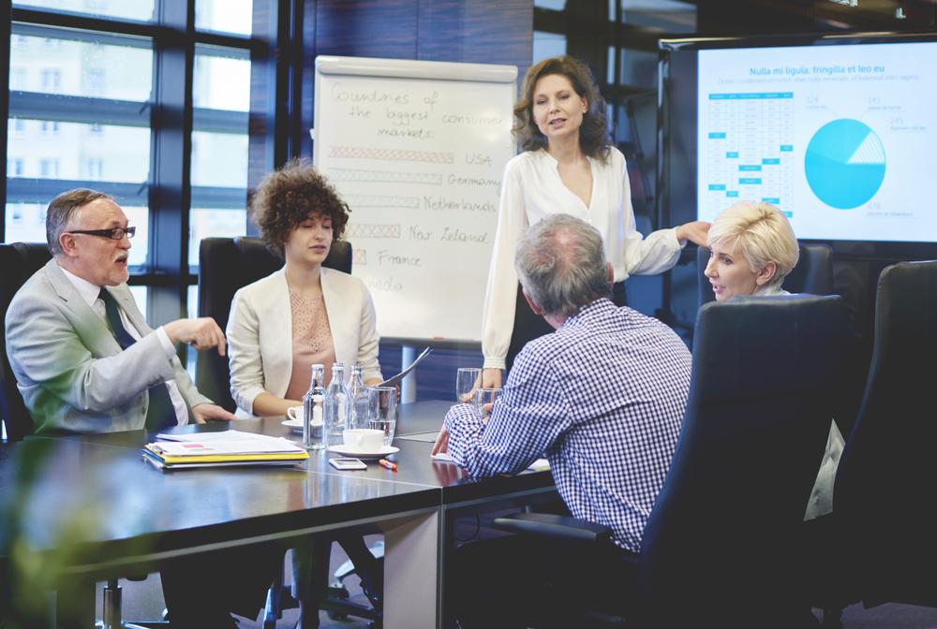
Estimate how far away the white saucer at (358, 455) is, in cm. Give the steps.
Edge pixels: (325, 450), (398, 452)
Real size ≈ 14.7 cm
Size in the image = √((398 − 325)² + (452 − 450)²) = 73 px
Focal length ≈ 1040 px
Depth = focal length × real size ÷ size in the image = 1040 × 14.7 ÷ 73 = 209.4 cm
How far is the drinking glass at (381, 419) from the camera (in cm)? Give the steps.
Edge pixels: (385, 386), (385, 446)
Real size ≈ 12.9 cm
Size in the image = 446 − 386 = 60 px
Depth = focal length × real size ÷ size in the image = 1040 × 12.9 ÷ 60 = 223.6 cm
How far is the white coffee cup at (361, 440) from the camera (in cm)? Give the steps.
Edge pixels: (343, 439), (384, 439)
Real size ≈ 8.4 cm
Size in the image = 384 − 343 = 41 px
Depth = focal length × real size ÷ size in the image = 1040 × 8.4 ÷ 41 = 213.1 cm
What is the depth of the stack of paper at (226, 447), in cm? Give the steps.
Edge pixels: (143, 453), (302, 447)
Real size ≈ 30.2 cm
Size in the image = √((302 − 143)² + (453 − 447)²) = 159 px
Depth = focal length × real size ÷ size in the image = 1040 × 30.2 ÷ 159 = 197.5 cm
